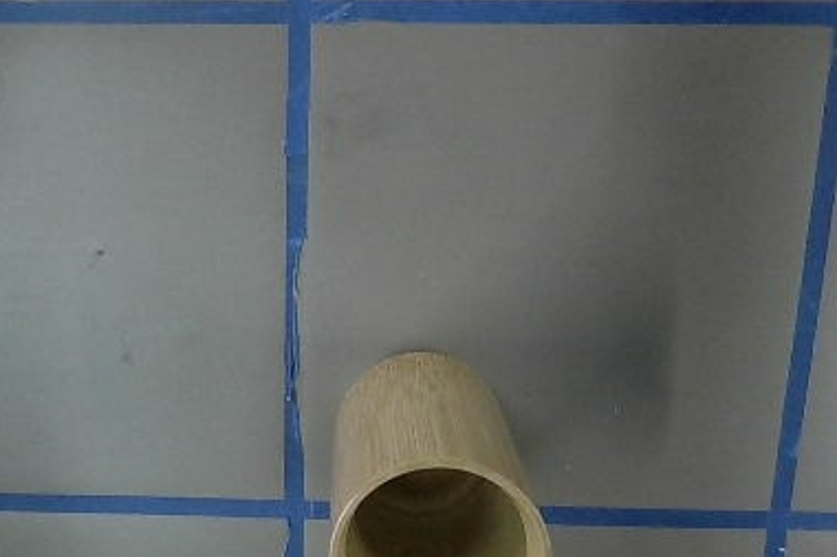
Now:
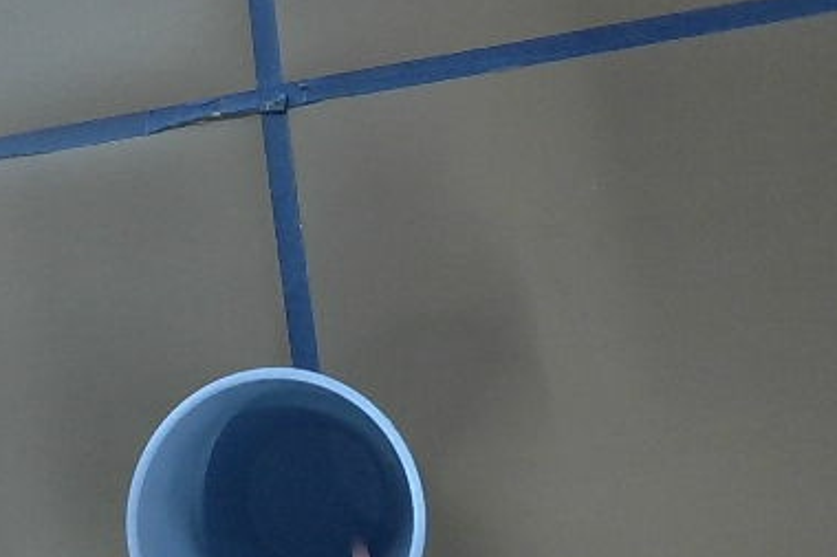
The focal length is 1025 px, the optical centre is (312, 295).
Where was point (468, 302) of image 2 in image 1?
out of view
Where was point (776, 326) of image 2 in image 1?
out of view
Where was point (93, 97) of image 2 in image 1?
out of view
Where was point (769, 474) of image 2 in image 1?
out of view
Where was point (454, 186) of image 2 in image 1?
out of view
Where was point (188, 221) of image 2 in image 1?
out of view
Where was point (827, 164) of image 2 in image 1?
out of view
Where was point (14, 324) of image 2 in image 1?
out of view
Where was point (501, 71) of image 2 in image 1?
out of view
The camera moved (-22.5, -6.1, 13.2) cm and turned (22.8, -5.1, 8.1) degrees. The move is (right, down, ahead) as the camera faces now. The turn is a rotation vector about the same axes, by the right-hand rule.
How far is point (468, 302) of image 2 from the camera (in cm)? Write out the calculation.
Same point in image 1: out of view, so can't triangulate
Estimated depth ≈ 37.0 cm
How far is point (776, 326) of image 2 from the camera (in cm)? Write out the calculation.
Same point in image 1: out of view, so can't triangulate
Estimated depth ≈ 35.5 cm
